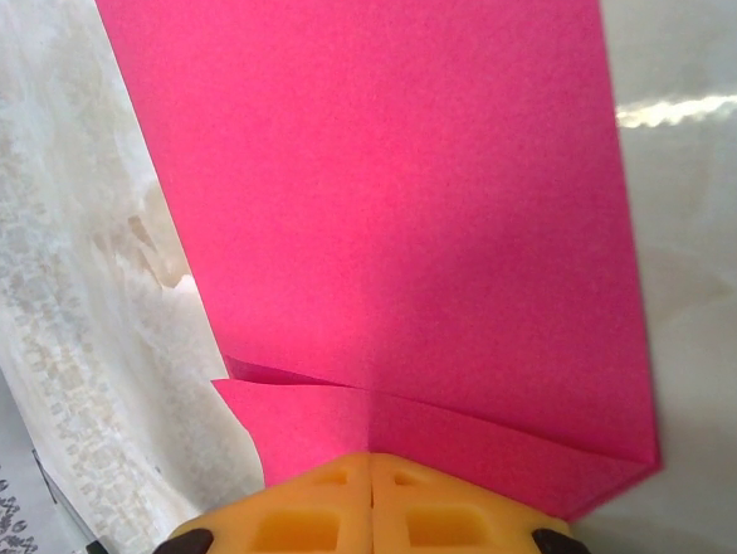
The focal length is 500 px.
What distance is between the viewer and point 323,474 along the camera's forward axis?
79mm

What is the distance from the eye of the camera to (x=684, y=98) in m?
0.042

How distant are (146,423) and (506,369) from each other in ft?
0.565

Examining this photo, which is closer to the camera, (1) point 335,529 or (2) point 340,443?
(1) point 335,529

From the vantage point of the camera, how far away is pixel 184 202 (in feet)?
0.361

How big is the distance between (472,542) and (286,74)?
74 mm

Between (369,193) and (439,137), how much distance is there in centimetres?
1.5

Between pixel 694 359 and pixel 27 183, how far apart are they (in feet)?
0.756

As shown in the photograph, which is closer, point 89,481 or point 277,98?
point 277,98

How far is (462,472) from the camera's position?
0.246 feet

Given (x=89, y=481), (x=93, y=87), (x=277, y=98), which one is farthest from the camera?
(x=89, y=481)

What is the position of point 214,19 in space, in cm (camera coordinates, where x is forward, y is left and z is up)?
(8.2, 2.5, 4.2)

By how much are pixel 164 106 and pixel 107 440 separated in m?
0.217

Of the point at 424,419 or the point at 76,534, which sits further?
the point at 76,534

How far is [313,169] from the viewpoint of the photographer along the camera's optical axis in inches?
3.04

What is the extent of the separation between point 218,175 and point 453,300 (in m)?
0.055

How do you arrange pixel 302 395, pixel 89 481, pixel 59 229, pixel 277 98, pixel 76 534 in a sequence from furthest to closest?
pixel 76 534, pixel 89 481, pixel 59 229, pixel 302 395, pixel 277 98

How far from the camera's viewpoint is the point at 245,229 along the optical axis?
9.6 centimetres

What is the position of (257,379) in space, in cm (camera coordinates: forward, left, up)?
(11.3, 2.5, -2.3)

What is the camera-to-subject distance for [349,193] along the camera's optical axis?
7.4cm

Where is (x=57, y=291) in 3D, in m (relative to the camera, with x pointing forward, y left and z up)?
(0.224, 0.141, -0.007)

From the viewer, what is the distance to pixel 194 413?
151 mm

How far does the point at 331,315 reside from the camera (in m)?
0.086
